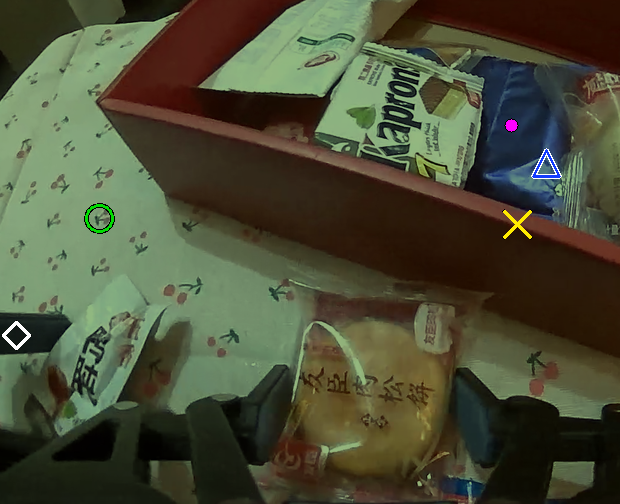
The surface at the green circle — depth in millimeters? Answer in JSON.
{"result_mm": 226}
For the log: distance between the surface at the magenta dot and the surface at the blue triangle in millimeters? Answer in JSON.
{"result_mm": 26}
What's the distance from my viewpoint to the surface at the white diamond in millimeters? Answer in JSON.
{"result_mm": 161}
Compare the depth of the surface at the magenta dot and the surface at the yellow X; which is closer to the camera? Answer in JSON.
{"result": "surface at the yellow X"}
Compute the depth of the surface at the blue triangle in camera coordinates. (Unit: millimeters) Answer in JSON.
{"result_mm": 151}
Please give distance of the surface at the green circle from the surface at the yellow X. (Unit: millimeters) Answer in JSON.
{"result_mm": 206}
